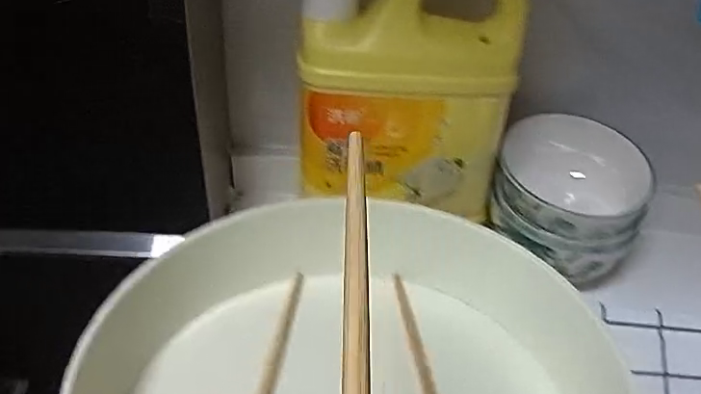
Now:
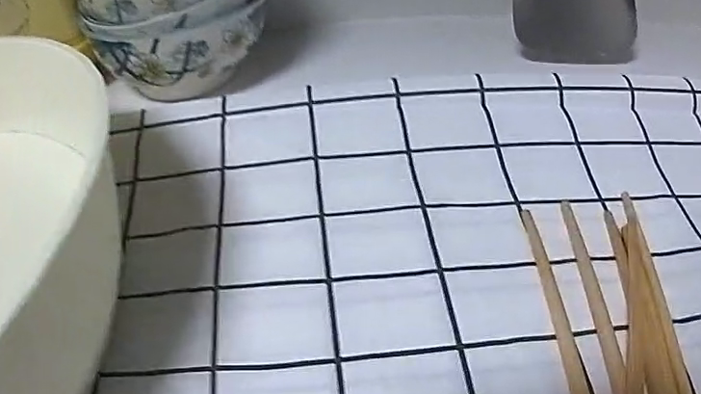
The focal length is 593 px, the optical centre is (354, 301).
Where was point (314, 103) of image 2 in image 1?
[663, 328]
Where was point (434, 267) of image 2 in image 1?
out of view
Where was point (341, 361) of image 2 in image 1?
out of view
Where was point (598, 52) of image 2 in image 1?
out of view
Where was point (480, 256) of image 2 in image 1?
out of view
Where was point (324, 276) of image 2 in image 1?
out of view
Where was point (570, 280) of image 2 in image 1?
out of view
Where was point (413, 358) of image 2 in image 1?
out of view
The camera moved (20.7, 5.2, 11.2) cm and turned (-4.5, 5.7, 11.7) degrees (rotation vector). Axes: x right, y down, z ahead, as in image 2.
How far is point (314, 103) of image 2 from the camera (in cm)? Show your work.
Same point in image 1: (663, 328)
Lens distortion: too large to triangulate
Estimated depth ≈ 30.9 cm
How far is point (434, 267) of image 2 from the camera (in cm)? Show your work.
Same point in image 1: out of view, so can't triangulate
Estimated depth ≈ 25.3 cm
